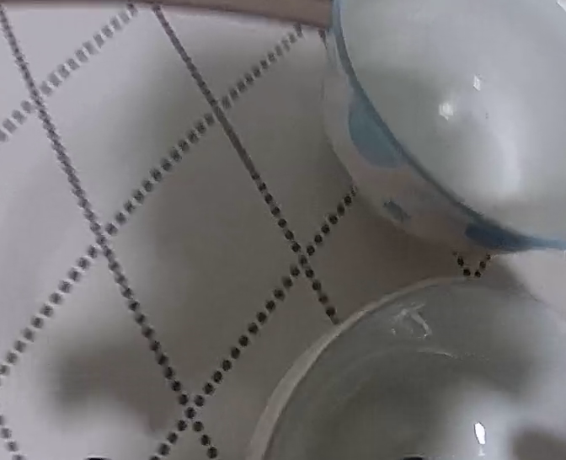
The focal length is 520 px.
Operator: Estimate the distance between the camera and point (x=300, y=210). In centimetres, please.
Robot: 18.7 centimetres
Operator: Give an estimate of the distance between point (x=91, y=331) and point (x=318, y=138). In centimetres, please.
Robot: 11.0 centimetres
Operator: Find the distance between point (x=24, y=186) and the camera. In centimetres, please.
Robot: 16.7 centimetres
Operator: 7 centimetres: is point (x=91, y=331) farther than that from the camera? Write 1 for yes and 0 for no.
Robot: 1
